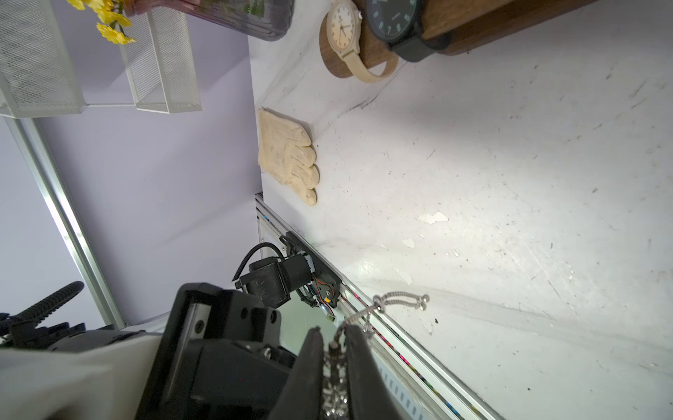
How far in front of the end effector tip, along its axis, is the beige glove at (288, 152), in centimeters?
39.9 centimeters.
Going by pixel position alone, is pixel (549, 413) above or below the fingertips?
Below.
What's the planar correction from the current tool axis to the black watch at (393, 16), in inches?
1.5 inches to the right and 4.7 inches up.
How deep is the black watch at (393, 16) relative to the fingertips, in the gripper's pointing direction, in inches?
4.7 inches.
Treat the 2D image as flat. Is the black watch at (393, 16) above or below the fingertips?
Above.
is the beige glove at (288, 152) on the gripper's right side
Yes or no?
No.
